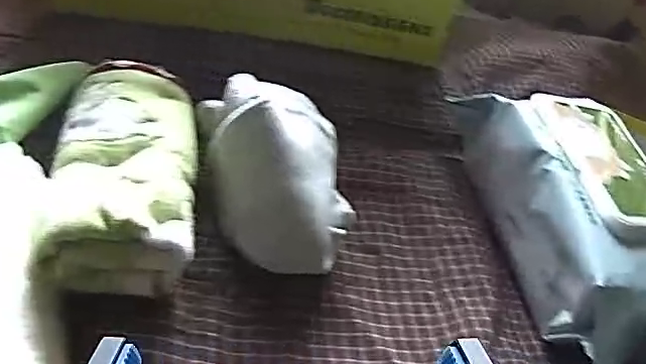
Input: Is the green cloth at pixel 117,229 too wide to fit between gripper fingers opened all the way to 30mm? Return a boolean.
Output: true
Input: With the wrist camera held in place, toward which side should the green cloth at pixel 117,229 be moved to centre it horizontally in the image?
Output: right
